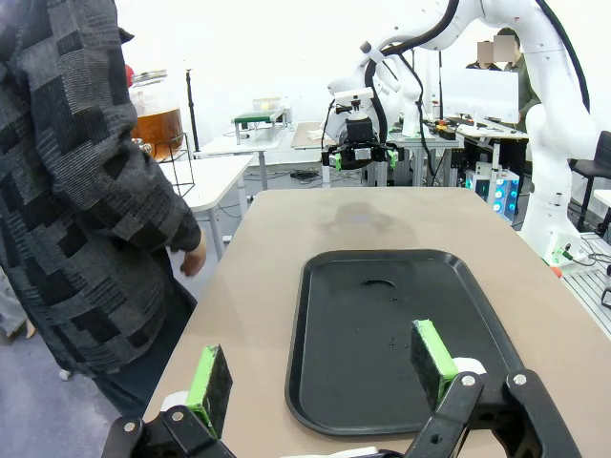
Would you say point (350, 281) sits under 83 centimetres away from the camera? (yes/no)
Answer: yes
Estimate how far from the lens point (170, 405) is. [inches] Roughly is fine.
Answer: 4
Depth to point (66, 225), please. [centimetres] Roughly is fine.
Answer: 35
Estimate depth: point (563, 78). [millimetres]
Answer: 535
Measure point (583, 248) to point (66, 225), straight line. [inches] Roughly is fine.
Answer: 45
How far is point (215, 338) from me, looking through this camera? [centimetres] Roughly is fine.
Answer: 42
